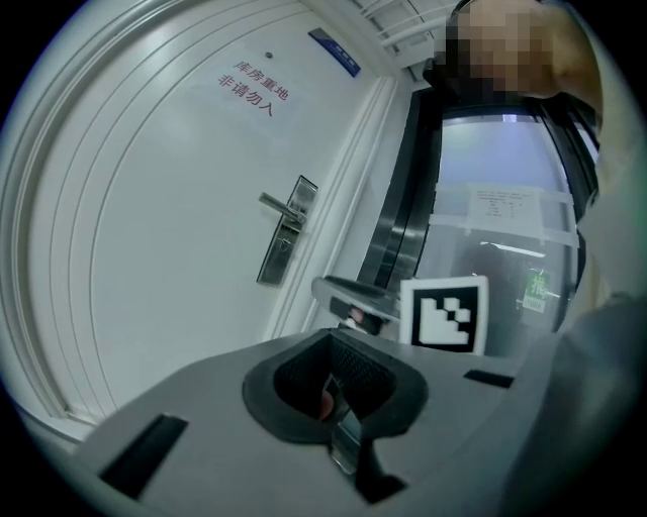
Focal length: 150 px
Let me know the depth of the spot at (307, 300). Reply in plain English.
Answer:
The spot at (307, 300) lies at roughly 18.2 in from the camera.
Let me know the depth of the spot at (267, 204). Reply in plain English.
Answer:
The spot at (267, 204) lies at roughly 12.8 in from the camera.
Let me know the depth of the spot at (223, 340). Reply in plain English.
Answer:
The spot at (223, 340) lies at roughly 14.1 in from the camera.
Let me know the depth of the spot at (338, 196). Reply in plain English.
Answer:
The spot at (338, 196) lies at roughly 18.5 in from the camera.
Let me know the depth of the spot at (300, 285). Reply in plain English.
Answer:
The spot at (300, 285) lies at roughly 17.7 in from the camera.
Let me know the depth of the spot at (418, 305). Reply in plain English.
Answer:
The spot at (418, 305) lies at roughly 4.0 in from the camera.
